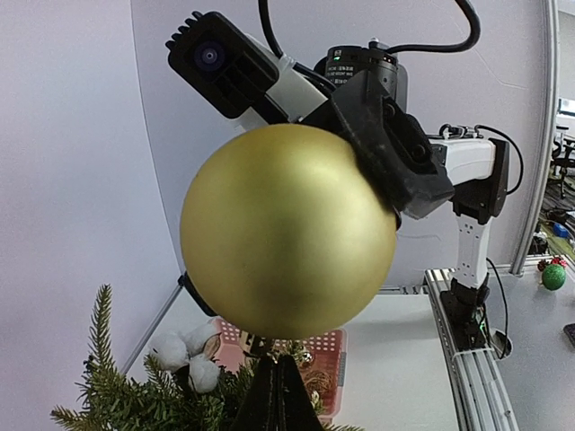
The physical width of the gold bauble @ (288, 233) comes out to 0.044 m.
